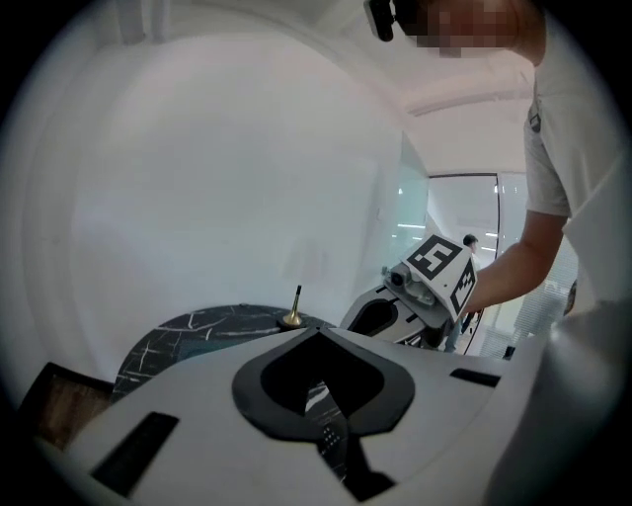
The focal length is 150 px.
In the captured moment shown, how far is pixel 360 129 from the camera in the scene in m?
0.892

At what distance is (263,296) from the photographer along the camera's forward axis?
729 mm

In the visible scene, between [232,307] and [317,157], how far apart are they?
0.903 meters

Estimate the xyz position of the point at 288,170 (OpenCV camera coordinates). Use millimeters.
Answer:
(-140, -419, 690)

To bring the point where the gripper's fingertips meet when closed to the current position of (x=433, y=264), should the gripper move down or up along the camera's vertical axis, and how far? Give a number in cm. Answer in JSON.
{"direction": "up", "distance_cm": 4.0}

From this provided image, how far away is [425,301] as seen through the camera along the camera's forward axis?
14.4cm

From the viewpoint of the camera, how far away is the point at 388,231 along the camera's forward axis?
3.993ft

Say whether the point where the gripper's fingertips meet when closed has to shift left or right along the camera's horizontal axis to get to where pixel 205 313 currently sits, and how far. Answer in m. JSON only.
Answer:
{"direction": "left", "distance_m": 0.459}

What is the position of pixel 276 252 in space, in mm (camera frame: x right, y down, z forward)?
(-204, -3, 732)

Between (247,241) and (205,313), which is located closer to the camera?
(205,313)

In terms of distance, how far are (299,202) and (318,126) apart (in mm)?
492

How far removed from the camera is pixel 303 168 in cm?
73.0

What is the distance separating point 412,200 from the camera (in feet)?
4.435

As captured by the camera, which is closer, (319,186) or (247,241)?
(247,241)

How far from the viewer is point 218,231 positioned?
0.569 m

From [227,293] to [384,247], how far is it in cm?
119.1

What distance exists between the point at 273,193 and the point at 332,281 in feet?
2.107

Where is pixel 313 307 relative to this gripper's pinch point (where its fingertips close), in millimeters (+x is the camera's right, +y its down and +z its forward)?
(-28, 296, 807)

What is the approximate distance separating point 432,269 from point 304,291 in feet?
2.546

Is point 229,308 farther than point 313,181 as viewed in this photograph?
No

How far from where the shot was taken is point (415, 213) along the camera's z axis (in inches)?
55.90

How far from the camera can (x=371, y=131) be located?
0.950 metres

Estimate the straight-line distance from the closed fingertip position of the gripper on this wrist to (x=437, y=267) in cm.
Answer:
13.8

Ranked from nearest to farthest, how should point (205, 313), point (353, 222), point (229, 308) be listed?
1. point (205, 313)
2. point (229, 308)
3. point (353, 222)

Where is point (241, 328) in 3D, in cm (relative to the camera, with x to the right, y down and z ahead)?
(-28.3, 28.5, 49.2)

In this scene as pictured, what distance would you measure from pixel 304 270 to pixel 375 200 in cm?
87.6

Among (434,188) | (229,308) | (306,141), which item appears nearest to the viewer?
(229,308)
